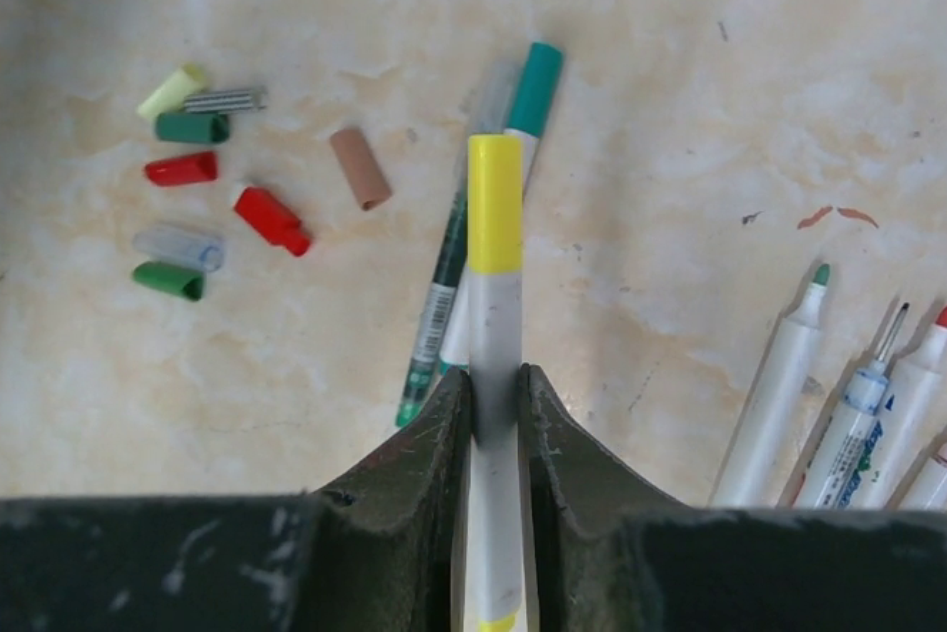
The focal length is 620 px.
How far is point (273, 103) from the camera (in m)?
0.254
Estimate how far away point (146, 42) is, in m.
0.273
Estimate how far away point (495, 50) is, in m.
0.224
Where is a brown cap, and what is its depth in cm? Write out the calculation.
Position in the image: (352, 153)
Edge pixels: (342, 130), (378, 205)
Size in the image = √((378 − 342)² + (205 − 130)²) = 83 px
Physical size ≈ 3.3 cm
Distance from the camera = focal length × physical size ÷ size in the image = 620 × 3.3 ÷ 83 = 24.7 cm
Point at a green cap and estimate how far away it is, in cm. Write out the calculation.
Position in the image: (169, 278)
Edge pixels: (133, 271), (202, 287)
Size in the image = √((202 − 133)² + (287 − 271)²) = 71 px
Physical size ≈ 3.2 cm
Distance from the camera = focal length × physical size ÷ size in the image = 620 × 3.2 ÷ 71 = 27.9 cm
